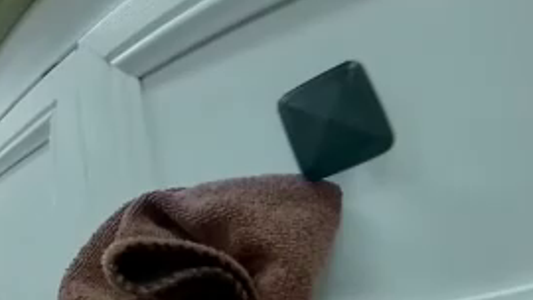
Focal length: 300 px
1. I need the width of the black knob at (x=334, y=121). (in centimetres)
Maybe 3.0 cm.
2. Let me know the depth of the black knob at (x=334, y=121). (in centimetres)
Close to 8.8 cm.
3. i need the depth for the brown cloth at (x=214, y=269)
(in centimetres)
Roughly 8.3 cm from the viewpoint.
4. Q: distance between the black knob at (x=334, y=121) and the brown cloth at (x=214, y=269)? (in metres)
About 0.057 m apart.
